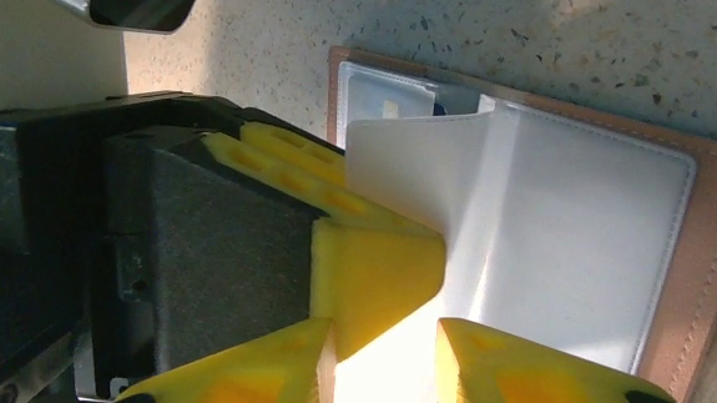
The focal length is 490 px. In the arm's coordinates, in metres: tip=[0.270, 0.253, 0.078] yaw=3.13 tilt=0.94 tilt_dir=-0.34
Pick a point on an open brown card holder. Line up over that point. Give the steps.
Open brown card holder: pixel (716, 231)
Going straight down, the gripper lands at: (563, 263)
Error right in the picture ≈ 0.034 m
Error up in the picture ≈ 0.018 m
Picture right, in the arm's axes = (cos(yaw), sin(yaw)) = (cos(3.13), sin(3.13)) = (-1.000, 0.012)
Picture up, in the arm's axes = (-sin(yaw), cos(yaw)) = (-0.012, -1.000)
Move = error right × picture right + error up × picture up = 0.034 × (-1.000, 0.012) + 0.018 × (-0.012, -1.000) = (-0.034, -0.018) m
Target = tip + move = (0.270, 0.253) + (-0.034, -0.018) = (0.236, 0.235) m
Distance to move = √((-0.034)² + (-0.018)²) = 0.038 m
Lined up to begin with (within 0.02 m)? 0.038 ≥ 0.02, so no
